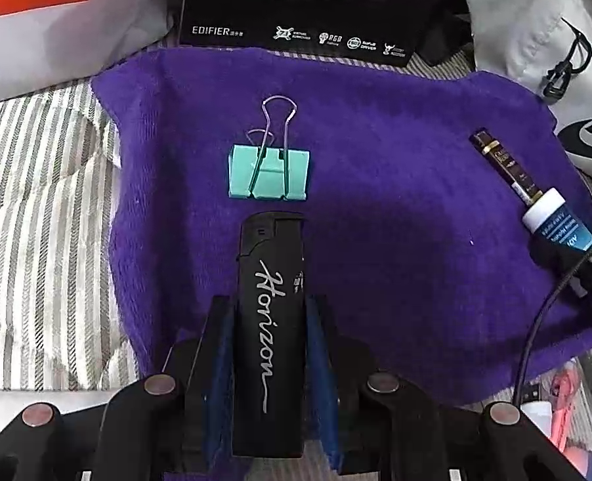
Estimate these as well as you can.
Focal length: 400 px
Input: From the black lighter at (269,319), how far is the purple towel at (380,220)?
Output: About 129 mm
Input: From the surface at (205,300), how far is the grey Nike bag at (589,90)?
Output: About 359 mm
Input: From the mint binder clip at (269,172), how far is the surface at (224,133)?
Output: About 43 mm
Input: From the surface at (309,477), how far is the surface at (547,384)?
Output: About 162 mm
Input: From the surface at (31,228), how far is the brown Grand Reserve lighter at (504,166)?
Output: About 325 mm
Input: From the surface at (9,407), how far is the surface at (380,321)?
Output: About 177 mm
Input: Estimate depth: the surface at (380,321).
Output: About 196 mm
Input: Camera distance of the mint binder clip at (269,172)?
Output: About 209 mm
